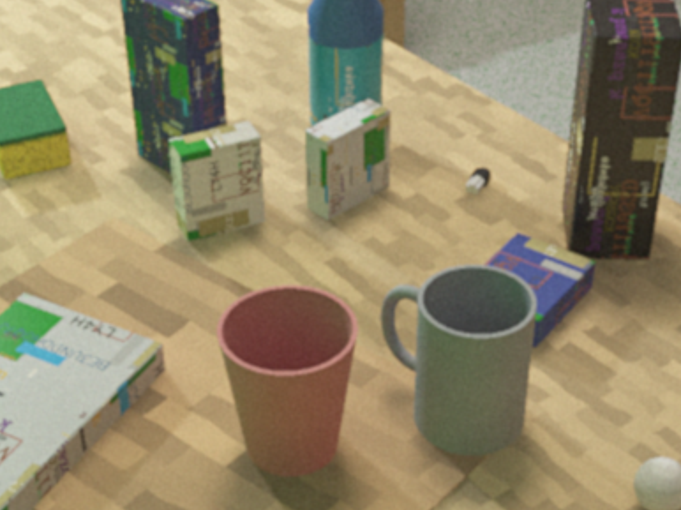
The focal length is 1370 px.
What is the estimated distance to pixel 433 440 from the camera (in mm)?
931

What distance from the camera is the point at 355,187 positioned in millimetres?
1158

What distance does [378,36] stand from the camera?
1.17 m

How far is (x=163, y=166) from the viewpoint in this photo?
1.21 m

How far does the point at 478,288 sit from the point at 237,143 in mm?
264

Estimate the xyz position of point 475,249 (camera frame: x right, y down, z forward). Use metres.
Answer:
(0.110, -0.004, 1.117)

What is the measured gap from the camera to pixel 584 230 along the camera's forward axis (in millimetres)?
1089

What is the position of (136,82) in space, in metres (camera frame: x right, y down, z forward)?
(-0.177, -0.150, 1.183)

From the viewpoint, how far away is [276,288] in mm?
908

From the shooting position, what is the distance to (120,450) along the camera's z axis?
0.93 m

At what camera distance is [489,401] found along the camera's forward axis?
897mm

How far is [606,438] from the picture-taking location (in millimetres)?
940

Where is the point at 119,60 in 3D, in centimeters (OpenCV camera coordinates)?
(-22.4, -19.7, 138.1)
